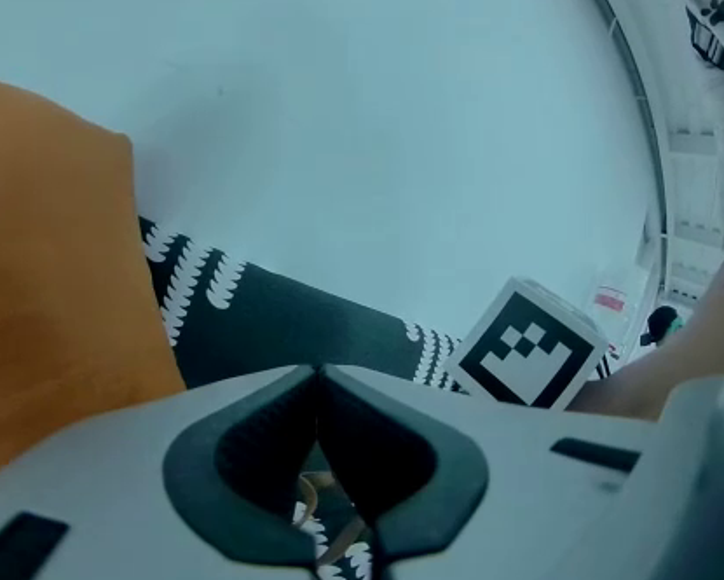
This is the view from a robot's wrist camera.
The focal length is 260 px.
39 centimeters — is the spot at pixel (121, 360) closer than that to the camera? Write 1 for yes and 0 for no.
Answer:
1
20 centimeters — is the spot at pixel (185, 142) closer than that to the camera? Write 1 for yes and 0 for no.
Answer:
0
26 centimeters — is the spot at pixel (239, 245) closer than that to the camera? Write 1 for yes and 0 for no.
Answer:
0
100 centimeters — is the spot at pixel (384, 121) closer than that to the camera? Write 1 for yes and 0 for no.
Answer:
1
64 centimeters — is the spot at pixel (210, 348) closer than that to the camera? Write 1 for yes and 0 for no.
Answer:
1
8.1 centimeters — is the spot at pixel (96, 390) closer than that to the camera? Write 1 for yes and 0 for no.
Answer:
0
